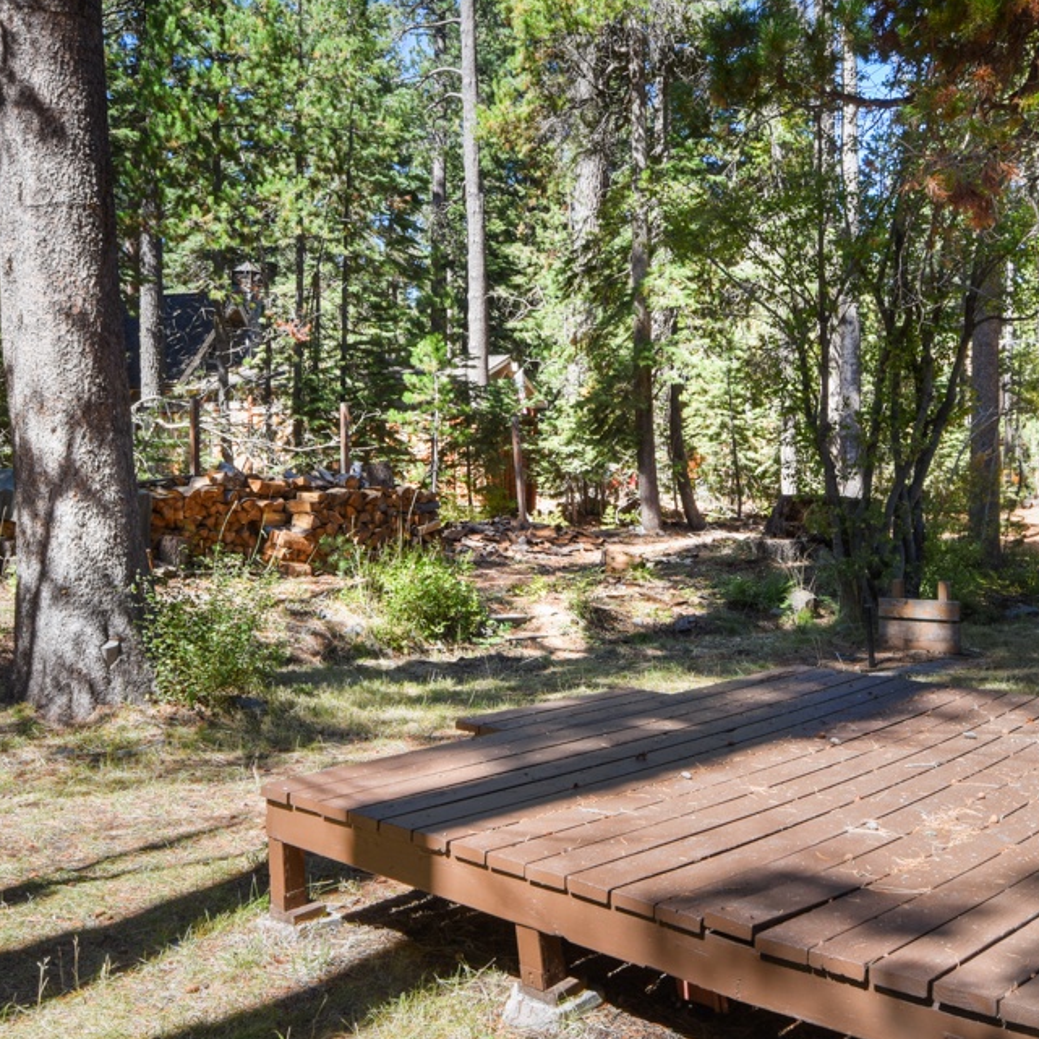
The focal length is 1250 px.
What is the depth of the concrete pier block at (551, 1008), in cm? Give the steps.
Edges: (501, 1010), (602, 1002)
Actual size: about 25.8 cm
Size in pixels = sqrt((602 - 501)^2 + (1010 - 1002)^2) = 101 px
Depth = focal length * actual size / size in pixels = 1250 * 25.8 / 101 = 319.3 cm
